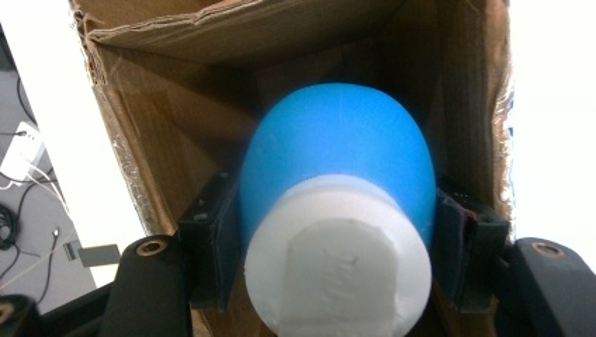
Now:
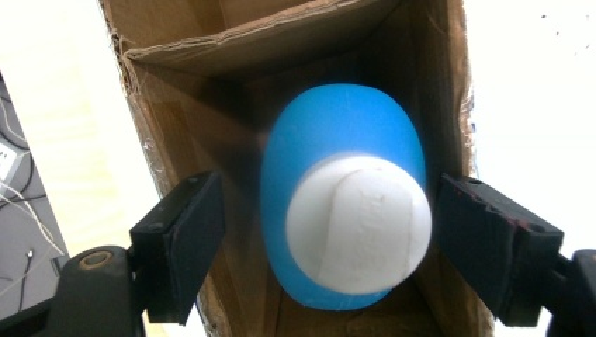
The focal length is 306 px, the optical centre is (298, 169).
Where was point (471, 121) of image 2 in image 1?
[508, 125]
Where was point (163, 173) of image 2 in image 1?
[137, 175]
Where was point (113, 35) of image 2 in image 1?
[75, 13]
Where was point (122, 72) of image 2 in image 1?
[88, 57]
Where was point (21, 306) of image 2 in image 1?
[49, 281]
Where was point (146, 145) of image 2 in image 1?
[116, 143]
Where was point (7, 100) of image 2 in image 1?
hidden
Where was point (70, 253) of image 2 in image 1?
[80, 240]
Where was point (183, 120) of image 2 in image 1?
[169, 112]
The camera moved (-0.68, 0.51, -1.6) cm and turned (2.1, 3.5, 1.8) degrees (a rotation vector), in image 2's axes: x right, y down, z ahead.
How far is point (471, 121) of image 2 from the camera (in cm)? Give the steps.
In image 1: (508, 125)
Lens distortion: small
Without the rotation = (508, 125) rotated by (-2.1, -3.5, -1.8) degrees = (479, 132)
Disparity in y = 132 − 121 = 11 px
Pixels from centre = 132 − 169 = -37 px
Depth = (focal length × move down − pixels from centre × move ahead) / disparity = (306 × 0.51 − (-37) × (-1.6)) / 11 = (156.06 − 59.2) / 11 = 96.86 / 11 = 8.8 cm
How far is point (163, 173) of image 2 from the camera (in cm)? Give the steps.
In image 1: (137, 175)
Lens distortion: small
Without the rotation = (137, 175) rotated by (-2.1, -3.5, -1.8) degrees = (112, 192)
Disparity in x = 112 − 163 = -51 px
Pixels from centre = 112 − 298 = -186 px
Depth = (focal length × move right − pixels from centre × move ahead) / disparity = (306 × (-0.68) − (-186) × (-1.6)) / (-51) = (-208.08 − 297.6) / (-51) = -505.68 / (-51) = 9.9 cm
